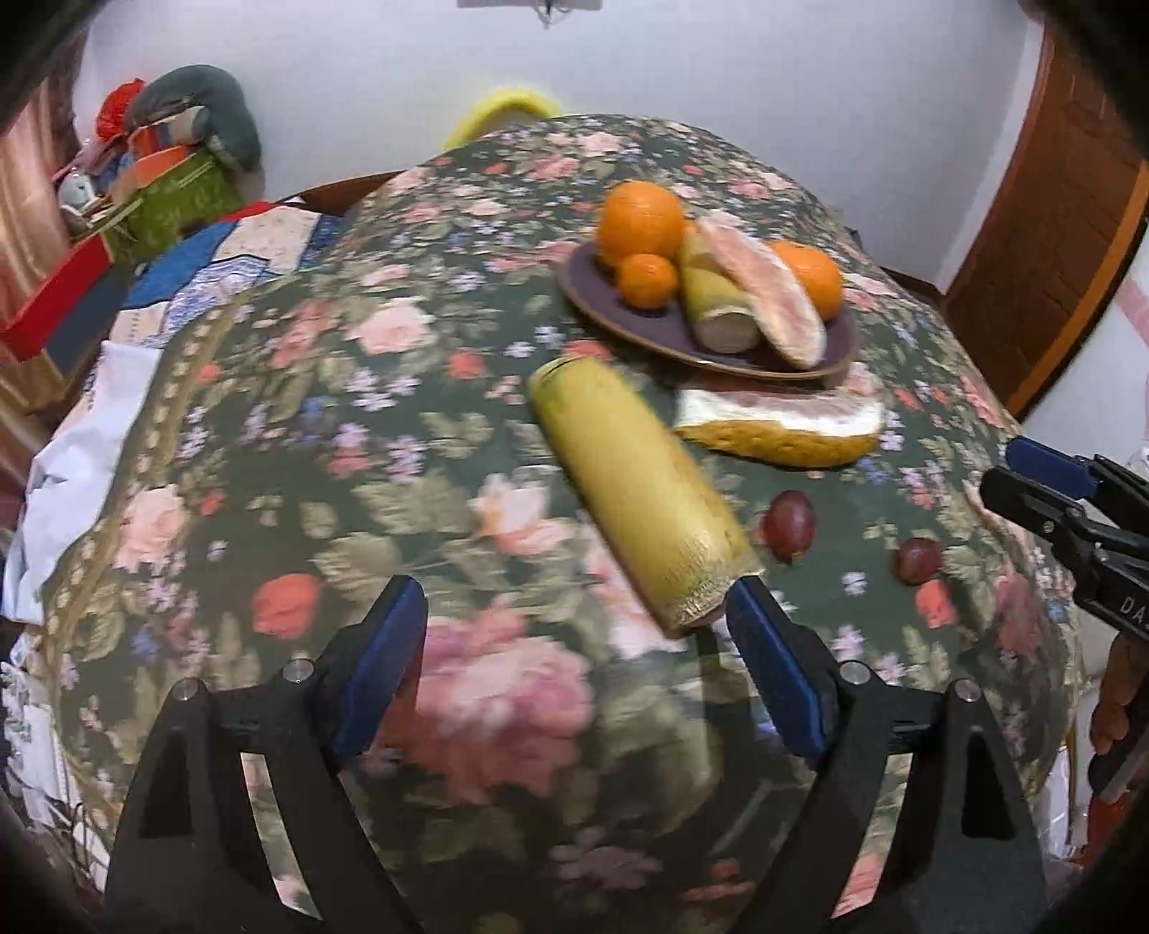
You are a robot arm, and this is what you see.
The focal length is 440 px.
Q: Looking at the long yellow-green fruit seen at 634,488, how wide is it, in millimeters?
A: 41 millimeters.
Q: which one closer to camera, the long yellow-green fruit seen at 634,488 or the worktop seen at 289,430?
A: The long yellow-green fruit.
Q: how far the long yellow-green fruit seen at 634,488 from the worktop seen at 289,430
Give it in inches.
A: 5.9 inches.
